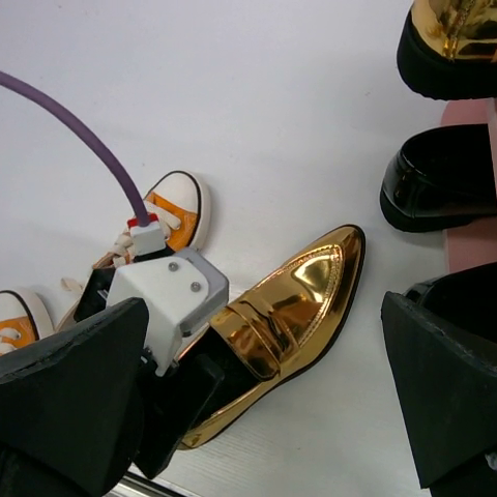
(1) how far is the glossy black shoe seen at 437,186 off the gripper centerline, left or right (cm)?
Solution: Looks like 14.5 centimetres to the right.
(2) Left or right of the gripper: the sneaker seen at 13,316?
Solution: Left, that's it.
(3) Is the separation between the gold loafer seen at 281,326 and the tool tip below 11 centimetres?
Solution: nope
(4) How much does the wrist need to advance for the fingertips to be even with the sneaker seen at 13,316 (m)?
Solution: Around 0.161 metres forward.
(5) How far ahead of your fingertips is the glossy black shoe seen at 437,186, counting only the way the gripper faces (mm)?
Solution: About 189 millimetres, forward only.
